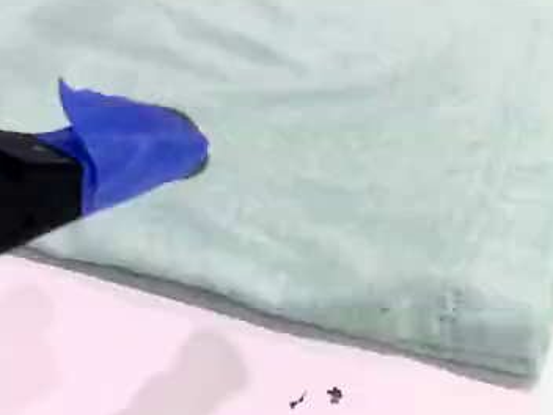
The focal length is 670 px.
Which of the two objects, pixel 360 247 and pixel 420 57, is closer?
pixel 360 247

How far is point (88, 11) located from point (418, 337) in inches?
10.55

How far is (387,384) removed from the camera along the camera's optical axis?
157 mm

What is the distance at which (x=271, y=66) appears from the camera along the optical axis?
0.276 meters

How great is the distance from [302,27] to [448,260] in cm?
16.9

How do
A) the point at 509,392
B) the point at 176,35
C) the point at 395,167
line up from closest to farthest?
the point at 509,392 < the point at 395,167 < the point at 176,35

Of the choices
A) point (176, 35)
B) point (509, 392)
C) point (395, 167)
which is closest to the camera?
point (509, 392)

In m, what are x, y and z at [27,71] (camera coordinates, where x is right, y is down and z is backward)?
(-0.113, -0.068, -0.302)

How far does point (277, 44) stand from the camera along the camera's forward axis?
0.293m

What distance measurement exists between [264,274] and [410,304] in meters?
0.039

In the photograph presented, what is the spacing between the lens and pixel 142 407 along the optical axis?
0.157 meters

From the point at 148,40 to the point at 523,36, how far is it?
0.548 ft

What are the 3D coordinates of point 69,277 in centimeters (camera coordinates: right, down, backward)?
(-5.7, 2.1, -19.2)

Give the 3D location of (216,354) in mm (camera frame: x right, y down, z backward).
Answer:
(-14, 38, -167)

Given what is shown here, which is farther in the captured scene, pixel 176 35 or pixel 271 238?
pixel 176 35

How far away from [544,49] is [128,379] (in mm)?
209

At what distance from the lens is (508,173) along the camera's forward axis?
20.5cm

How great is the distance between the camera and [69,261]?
7.93 inches

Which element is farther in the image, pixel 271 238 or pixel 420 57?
pixel 420 57

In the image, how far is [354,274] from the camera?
7.00 inches

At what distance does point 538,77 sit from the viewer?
24.9cm

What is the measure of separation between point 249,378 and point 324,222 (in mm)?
53

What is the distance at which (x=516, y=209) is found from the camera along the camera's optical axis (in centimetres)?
19.4
